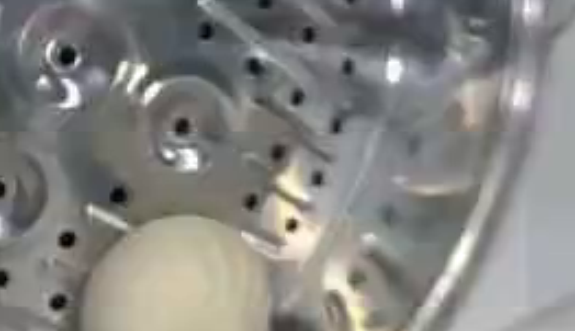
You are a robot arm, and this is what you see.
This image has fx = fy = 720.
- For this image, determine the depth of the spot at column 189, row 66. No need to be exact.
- Approximately 10 inches
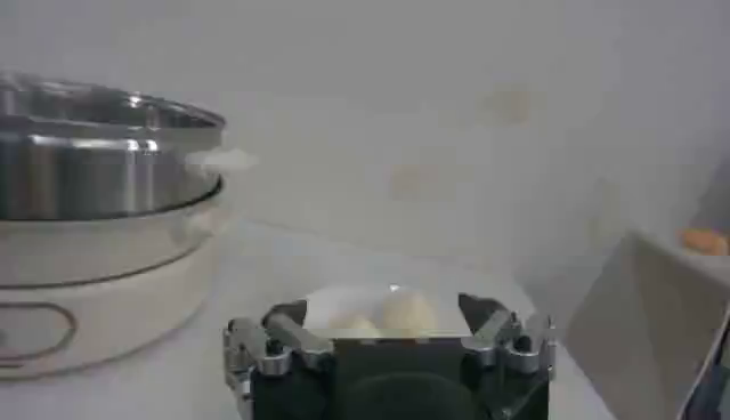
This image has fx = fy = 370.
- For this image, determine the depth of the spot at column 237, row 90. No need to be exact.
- Approximately 27 inches
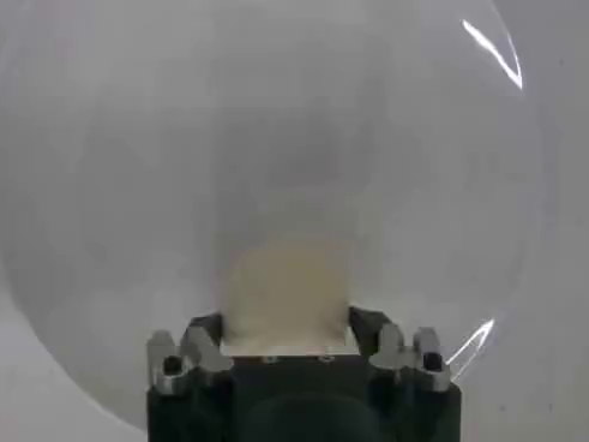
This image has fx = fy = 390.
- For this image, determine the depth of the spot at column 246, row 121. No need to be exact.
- Approximately 9 inches
